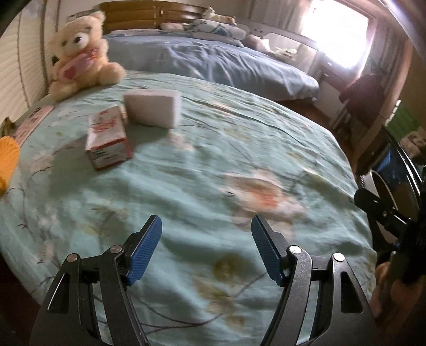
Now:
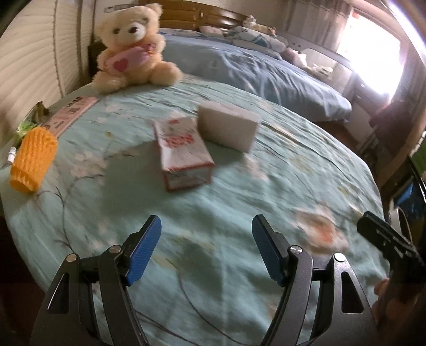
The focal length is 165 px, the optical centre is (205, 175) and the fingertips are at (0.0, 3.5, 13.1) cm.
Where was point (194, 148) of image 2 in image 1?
[114, 129]
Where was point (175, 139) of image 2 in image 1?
[101, 126]
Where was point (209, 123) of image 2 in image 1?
[134, 108]
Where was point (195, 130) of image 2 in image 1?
[119, 115]
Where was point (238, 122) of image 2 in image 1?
[155, 101]
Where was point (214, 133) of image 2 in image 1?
[139, 116]
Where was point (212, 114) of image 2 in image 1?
[134, 98]
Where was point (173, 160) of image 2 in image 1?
[95, 142]
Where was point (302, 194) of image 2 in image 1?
[235, 160]
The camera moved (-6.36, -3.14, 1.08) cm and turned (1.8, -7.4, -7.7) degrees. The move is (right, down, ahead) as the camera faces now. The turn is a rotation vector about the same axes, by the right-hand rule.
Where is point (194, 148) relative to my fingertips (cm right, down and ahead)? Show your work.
Match in image 1: (114, 129)
Lens distortion: too large to triangulate
Estimated depth ≈ 16.2 cm
Right of the camera = (x - centre x) * depth / focal length = (194 - 205) * 16.2 / 165 = -1.1 cm
Down from the camera = (y - centre y) * depth / focal length = (148 - 175) * 16.2 / 165 = -2.7 cm
From the fingertips = (right, down, depth) - fingertips = (-1.1, -2.7, 16.2) - (0.0, 3.5, 13.1) = (-1.1, -6.2, 3.1) cm
Is that point where the fingertips would close? no
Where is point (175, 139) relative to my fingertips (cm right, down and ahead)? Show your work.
Match in image 1: (101, 126)
Lens distortion: too large to triangulate
Estimated depth ≈ 17.0 cm
Right of the camera = (x - centre x) * depth / focal length = (175 - 205) * 17.0 / 165 = -3.1 cm
Down from the camera = (y - centre y) * depth / focal length = (139 - 175) * 17.0 / 165 = -3.7 cm
From the fingertips = (right, down, depth) - fingertips = (-3.1, -3.7, 17.0) - (0.0, 3.5, 13.1) = (-3.1, -7.2, 3.9) cm
Is that point where the fingertips would close? no
